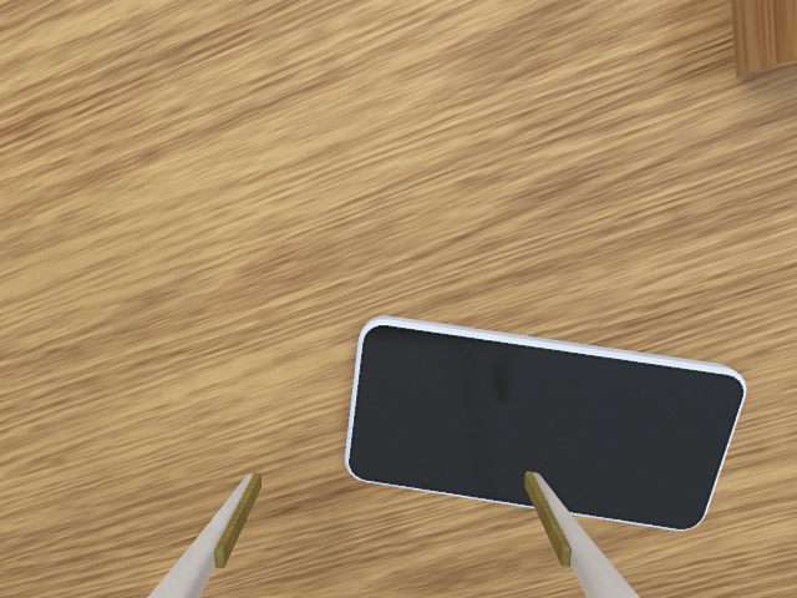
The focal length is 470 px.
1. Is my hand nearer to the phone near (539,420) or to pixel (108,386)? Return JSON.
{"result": "phone near (539,420)"}
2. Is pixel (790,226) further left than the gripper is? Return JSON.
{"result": false}
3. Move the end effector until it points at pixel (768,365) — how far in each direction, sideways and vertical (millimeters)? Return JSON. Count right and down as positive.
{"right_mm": 150, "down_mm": -29}
